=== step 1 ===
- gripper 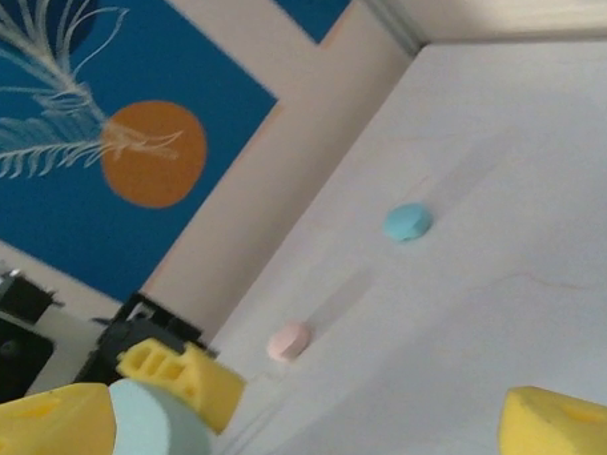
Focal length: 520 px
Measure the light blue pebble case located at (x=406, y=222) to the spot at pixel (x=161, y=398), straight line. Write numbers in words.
forty-eight centimetres
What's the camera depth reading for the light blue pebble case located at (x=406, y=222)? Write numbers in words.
sixty-four centimetres
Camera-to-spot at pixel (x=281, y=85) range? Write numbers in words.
eighty-four centimetres
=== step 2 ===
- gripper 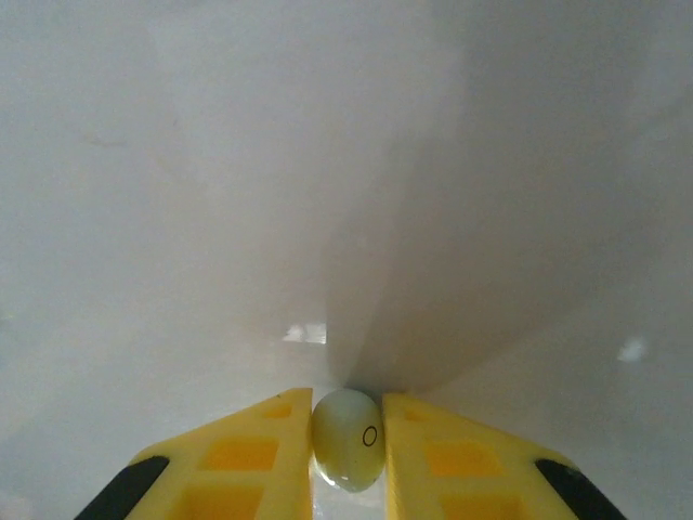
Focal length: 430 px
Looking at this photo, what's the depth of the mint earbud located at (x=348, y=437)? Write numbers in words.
eight centimetres
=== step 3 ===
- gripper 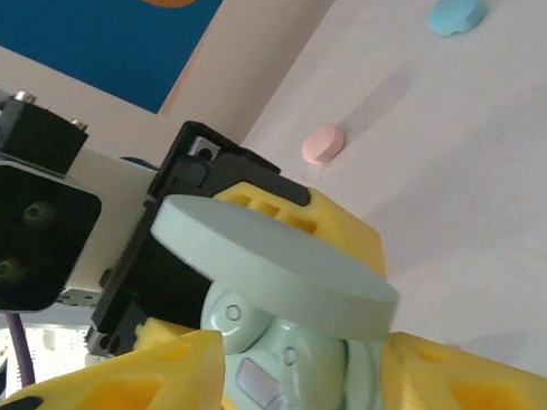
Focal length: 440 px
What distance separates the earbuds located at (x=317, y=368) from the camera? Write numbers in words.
nine centimetres
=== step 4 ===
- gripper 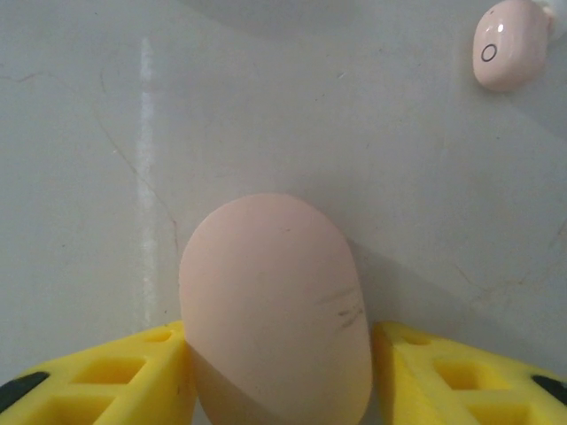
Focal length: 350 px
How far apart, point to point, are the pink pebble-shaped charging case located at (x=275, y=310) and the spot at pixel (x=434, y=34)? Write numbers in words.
nine centimetres
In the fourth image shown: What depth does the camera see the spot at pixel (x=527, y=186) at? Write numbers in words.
nine centimetres
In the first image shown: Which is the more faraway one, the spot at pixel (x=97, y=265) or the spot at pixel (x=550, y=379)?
the spot at pixel (x=97, y=265)
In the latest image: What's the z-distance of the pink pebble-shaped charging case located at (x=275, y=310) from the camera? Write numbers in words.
seven centimetres
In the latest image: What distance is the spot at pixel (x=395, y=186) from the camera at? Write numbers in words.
ten centimetres
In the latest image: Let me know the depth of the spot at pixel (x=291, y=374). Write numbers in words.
seven centimetres
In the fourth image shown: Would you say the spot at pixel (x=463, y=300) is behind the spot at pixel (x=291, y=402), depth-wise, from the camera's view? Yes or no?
yes
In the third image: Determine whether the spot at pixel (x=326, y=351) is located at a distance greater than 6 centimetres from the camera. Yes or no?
yes
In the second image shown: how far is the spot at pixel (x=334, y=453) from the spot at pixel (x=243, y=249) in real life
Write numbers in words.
four centimetres
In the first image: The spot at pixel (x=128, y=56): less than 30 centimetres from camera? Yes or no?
no
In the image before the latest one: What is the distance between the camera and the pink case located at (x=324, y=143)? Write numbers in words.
fifty-six centimetres
